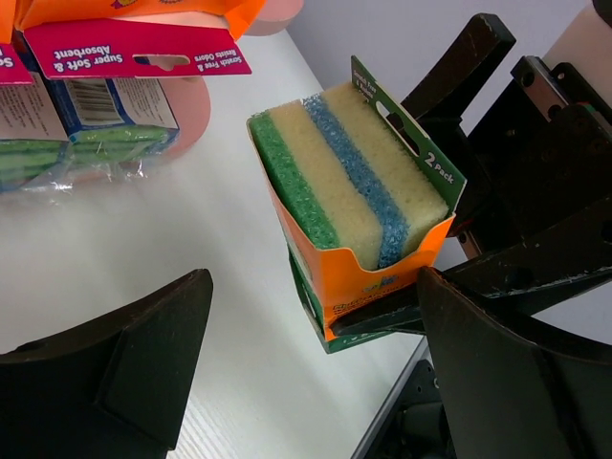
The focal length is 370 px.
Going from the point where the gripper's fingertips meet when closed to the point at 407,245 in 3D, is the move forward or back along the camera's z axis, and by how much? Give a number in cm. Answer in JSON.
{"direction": "back", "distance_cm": 2.6}

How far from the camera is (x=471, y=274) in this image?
145 mm

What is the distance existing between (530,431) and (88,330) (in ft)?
0.316

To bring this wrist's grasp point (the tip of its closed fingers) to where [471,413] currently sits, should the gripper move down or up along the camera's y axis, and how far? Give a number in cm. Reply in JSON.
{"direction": "down", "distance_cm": 2.9}

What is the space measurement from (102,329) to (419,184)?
0.097 metres

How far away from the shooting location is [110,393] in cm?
7.7

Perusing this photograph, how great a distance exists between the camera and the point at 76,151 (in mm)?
240

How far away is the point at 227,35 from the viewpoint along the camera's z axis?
20.0cm

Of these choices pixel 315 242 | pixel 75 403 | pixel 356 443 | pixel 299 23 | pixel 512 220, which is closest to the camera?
pixel 75 403

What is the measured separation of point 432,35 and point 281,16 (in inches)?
14.79

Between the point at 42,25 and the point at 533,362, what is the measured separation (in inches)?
7.22

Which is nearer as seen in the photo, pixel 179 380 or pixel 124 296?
pixel 179 380

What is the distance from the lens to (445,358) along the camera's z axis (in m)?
0.117

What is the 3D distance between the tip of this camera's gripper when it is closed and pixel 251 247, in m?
0.264

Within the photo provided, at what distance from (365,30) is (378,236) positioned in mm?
580

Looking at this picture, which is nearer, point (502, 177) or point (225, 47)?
point (502, 177)

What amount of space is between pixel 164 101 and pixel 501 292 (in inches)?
10.58

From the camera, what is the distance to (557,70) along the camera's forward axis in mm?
152

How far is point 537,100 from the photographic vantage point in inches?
6.05

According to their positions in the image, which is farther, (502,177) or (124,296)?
(124,296)

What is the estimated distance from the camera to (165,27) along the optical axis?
0.174m

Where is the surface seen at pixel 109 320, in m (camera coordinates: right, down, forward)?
(-0.050, 0.022, 0.092)

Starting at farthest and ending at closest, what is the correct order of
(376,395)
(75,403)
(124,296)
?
(376,395), (124,296), (75,403)

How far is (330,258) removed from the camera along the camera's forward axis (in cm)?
11.5

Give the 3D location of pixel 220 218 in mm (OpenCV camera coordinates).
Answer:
(-95, -12, 393)

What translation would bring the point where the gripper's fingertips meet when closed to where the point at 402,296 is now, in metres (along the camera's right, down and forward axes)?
(0.037, 0.009, 0.007)

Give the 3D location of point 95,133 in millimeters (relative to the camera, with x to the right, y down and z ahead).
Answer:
(-142, -64, 243)
